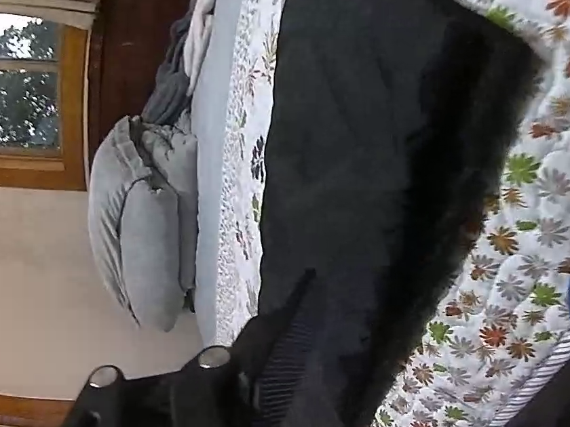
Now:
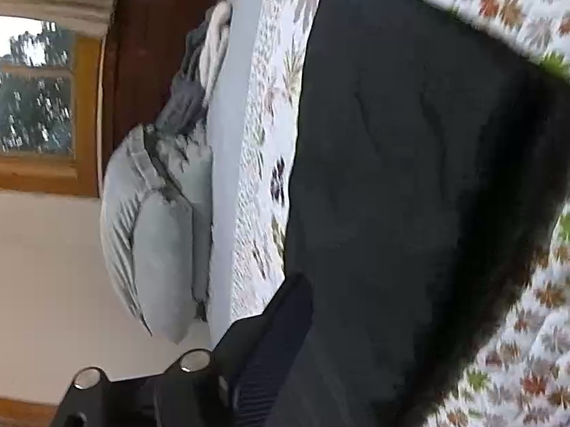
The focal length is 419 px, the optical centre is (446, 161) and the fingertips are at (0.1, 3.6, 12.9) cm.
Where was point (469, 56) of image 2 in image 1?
[420, 12]
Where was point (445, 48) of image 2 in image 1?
[399, 7]
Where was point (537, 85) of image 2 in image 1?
[476, 32]
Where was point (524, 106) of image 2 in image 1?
[468, 53]
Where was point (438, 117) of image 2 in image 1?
[392, 71]
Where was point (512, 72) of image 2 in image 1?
[458, 25]
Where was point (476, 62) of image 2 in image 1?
[425, 17]
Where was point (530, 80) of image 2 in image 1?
[470, 29]
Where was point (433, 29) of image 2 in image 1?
out of view
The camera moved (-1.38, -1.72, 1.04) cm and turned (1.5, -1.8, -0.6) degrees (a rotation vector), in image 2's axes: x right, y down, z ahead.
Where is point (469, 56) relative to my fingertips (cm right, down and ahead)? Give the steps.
Same point in image 1: (420, 12)
Lens distortion: small
Corrected for the turn = (420, 12) rotated by (-1.5, 1.8, 0.6) degrees = (435, 24)
Shift in x = 435 - 469 = -34 px
Pixels from centre = 435 - 446 = -11 px
Depth = (focal length × move right - pixels from centre × move ahead) / shift = (419 × (-1.38) - (-11) × 1.04) / (-34) = (-578.22 - (-11.44)) / (-34) = -566.78 / (-34) = 16.7 cm
Right of the camera = (x - centre x) × depth / focal length = (469 - 446) × 16.7 / 419 = 0.9 cm
Down from the camera = (y - centre y) × depth / focal length = (56 - 161) × 16.7 / 419 = -4.2 cm
From the fingertips = (right, down, depth) - fingertips = (0.9, -4.2, 16.7) - (0.1, 3.6, 12.9) = (0.8, -7.8, 3.8) cm
Would closing now pinch that exact spot? no
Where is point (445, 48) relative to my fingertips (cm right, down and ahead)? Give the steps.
Same point in image 1: (399, 7)
Lens distortion: small
Corrected for the turn = (399, 7) rotated by (-1.5, 1.8, 0.6) degrees = (414, 19)
Shift in x = 414 - 445 = -31 px
Pixels from centre = 414 - 446 = -32 px
Depth = (focal length × move right - pixels from centre × move ahead) / shift = (419 × (-1.38) - (-32) × 1.04) / (-31) = (-578.22 - (-33.28)) / (-31) = -544.94 / (-31) = 17.6 cm
Right of the camera ≈ -0.1 cm
Down from the camera ≈ -4.9 cm
From the fingertips = (right, down, depth) - fingertips = (-0.1, -4.9, 17.6) - (0.1, 3.6, 12.9) = (-0.2, -8.5, 4.7) cm
Would closing now pinch that exact spot? no
